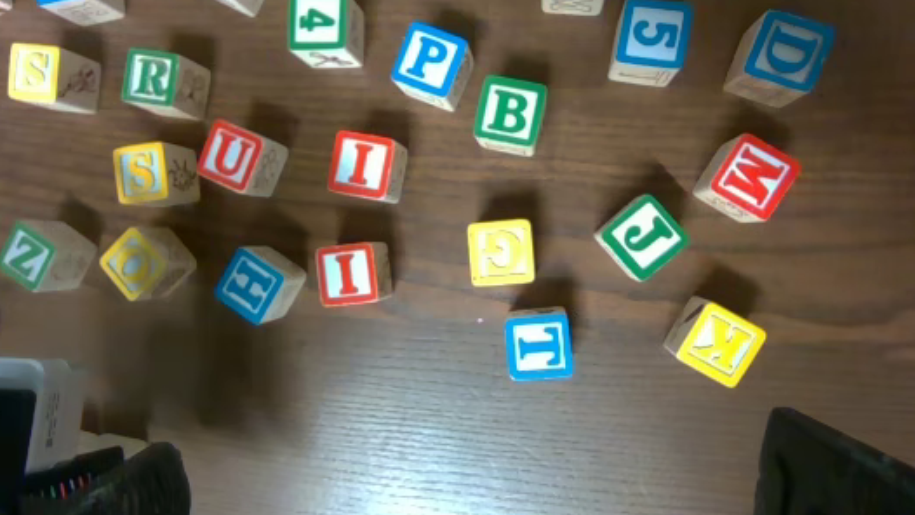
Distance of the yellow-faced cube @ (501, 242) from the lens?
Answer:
269 mm
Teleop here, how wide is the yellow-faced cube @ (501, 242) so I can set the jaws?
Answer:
30 mm
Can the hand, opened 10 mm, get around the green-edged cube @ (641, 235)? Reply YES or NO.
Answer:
NO
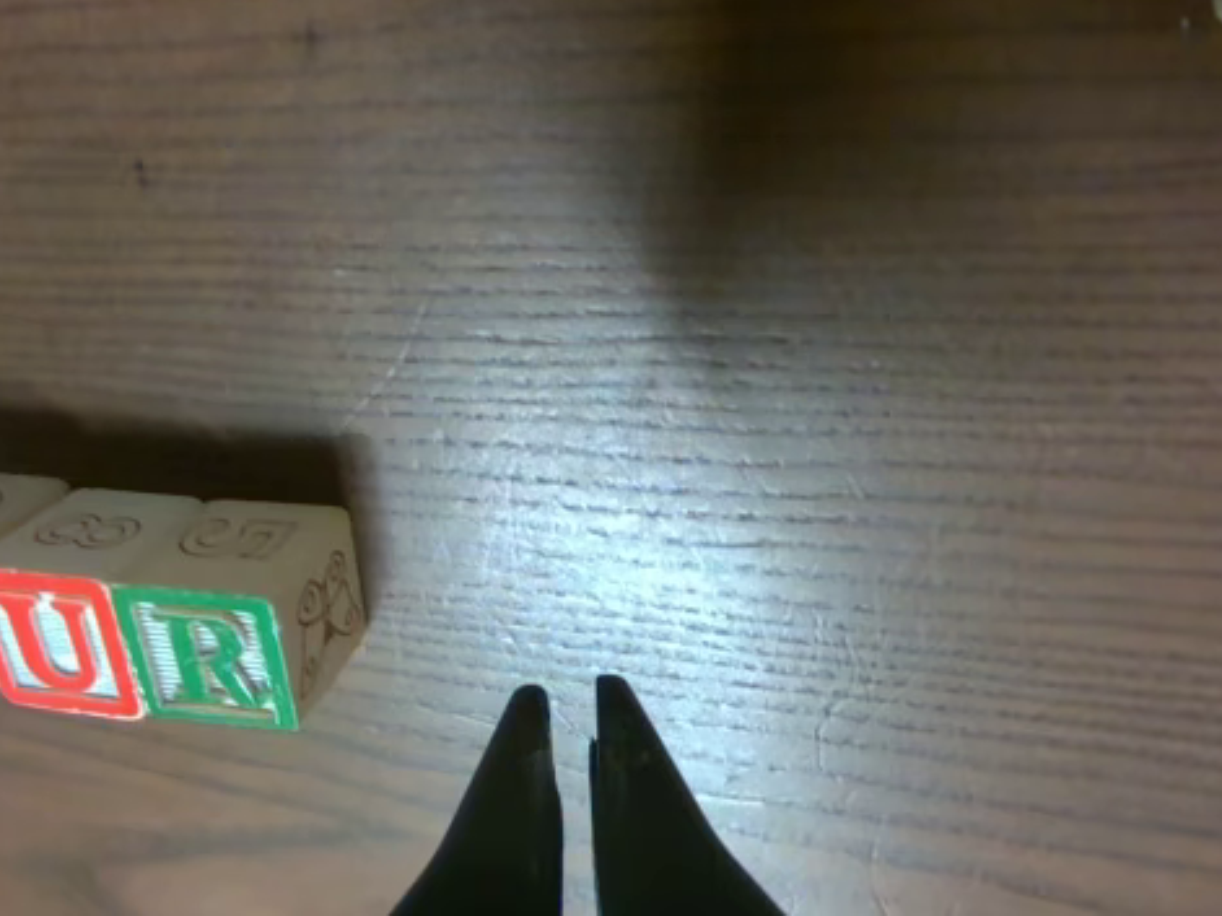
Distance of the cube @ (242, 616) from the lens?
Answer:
134 mm
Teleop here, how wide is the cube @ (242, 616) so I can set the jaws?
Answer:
42 mm
